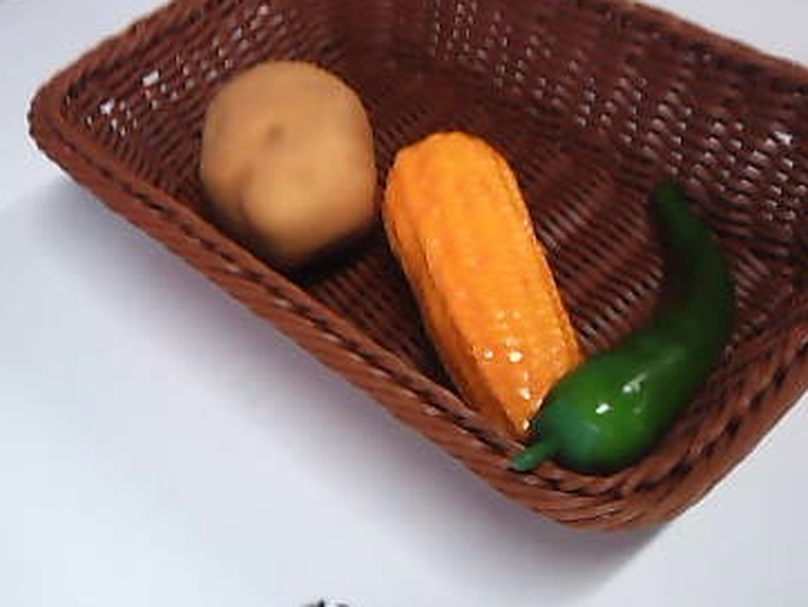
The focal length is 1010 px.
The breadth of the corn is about 1.7 inches.
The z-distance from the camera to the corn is 13.1 inches.
